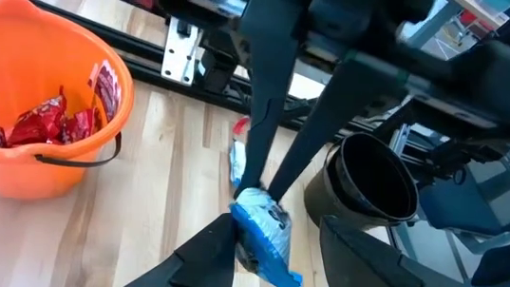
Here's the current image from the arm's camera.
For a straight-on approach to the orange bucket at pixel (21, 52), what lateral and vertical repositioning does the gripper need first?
left 23.8 cm, up 6.5 cm
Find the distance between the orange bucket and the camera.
30.2 cm
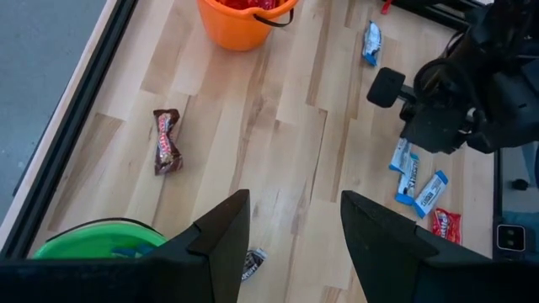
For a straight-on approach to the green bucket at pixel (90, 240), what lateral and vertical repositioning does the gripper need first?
left 19.1 cm, down 11.7 cm
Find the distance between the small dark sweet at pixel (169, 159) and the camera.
38.8 cm
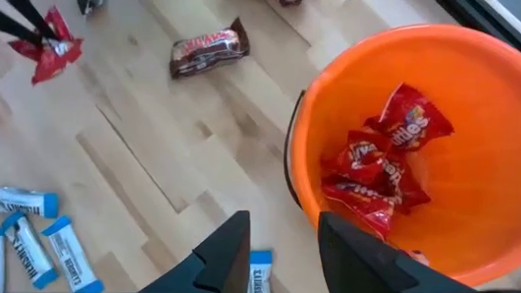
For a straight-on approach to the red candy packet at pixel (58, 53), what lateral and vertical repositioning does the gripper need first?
left 19.7 cm, up 5.8 cm
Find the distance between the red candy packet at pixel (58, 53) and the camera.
28.9 cm
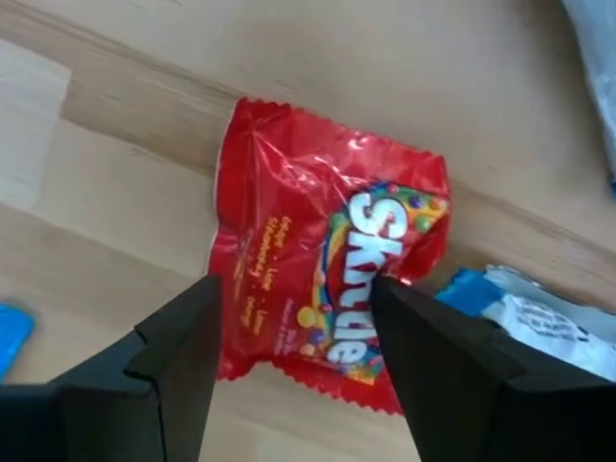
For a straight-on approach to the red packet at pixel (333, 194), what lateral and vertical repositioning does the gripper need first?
right 0.5 cm, up 2.7 cm
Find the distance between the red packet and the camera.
10.4 cm
